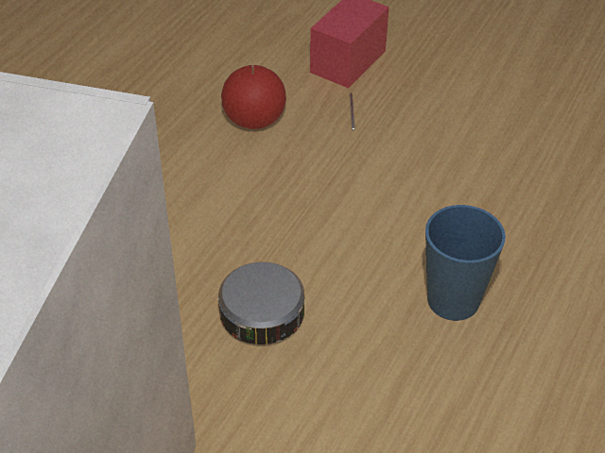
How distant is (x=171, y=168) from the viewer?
1185 mm

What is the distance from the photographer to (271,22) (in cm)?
138.5

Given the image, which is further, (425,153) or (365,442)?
(425,153)

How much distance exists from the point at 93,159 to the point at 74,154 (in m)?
0.013

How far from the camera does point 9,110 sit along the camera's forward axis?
63.7 centimetres

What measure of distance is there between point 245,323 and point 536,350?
0.286 meters

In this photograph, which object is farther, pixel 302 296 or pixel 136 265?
pixel 302 296

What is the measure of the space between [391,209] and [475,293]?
0.588 ft

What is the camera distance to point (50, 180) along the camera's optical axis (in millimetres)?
594

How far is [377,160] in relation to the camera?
1.197 metres

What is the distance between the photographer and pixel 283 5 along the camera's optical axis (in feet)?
4.635

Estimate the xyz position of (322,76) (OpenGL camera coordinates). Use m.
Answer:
(0.026, 0.189, -1.301)

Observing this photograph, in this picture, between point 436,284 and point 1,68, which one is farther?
point 1,68

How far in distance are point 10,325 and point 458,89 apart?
34.23 inches

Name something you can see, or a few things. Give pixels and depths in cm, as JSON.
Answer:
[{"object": "block", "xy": [348, 41], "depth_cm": 124.3}]

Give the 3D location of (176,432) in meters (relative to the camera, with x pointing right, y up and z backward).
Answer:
(-0.104, -0.170, -0.851)

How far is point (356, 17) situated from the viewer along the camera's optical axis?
127.7 centimetres

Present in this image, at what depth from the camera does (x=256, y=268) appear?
103.4 cm
